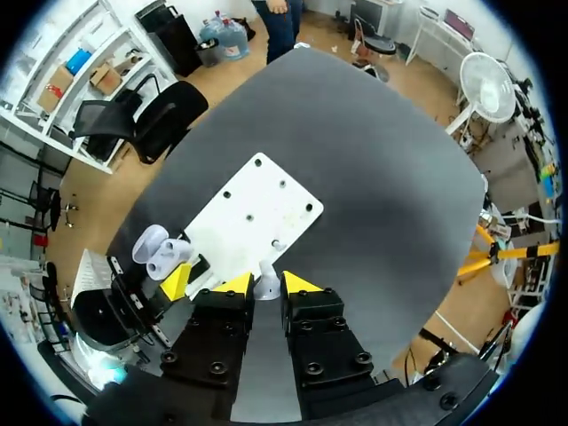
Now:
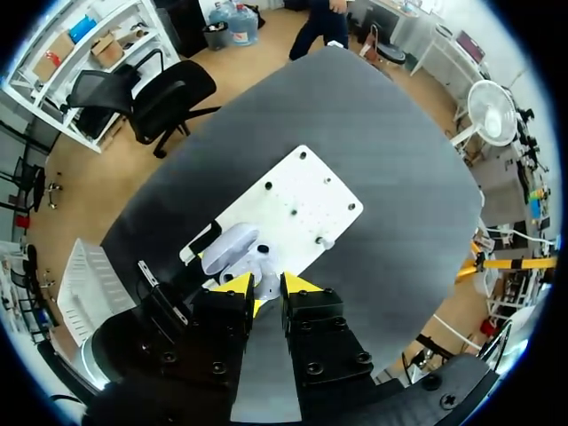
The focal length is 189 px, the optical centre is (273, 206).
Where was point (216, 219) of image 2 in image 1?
[185, 230]
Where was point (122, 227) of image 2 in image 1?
[122, 240]
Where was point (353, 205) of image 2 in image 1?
[310, 205]
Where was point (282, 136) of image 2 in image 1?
[241, 147]
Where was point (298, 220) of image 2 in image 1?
[255, 225]
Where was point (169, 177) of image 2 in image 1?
[153, 195]
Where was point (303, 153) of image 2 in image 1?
[258, 160]
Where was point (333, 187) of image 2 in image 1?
[289, 190]
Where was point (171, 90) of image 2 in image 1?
[164, 113]
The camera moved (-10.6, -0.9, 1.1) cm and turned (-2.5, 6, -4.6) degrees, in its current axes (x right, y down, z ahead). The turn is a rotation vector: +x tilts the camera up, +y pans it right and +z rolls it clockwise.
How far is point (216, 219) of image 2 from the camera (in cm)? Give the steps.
Same point in image 1: (185, 230)
Lens distortion: too large to triangulate
Depth ~ 30.5 cm
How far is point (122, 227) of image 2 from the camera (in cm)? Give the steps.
Same point in image 1: (122, 240)
Lens distortion: too large to triangulate
Depth ~ 31.6 cm
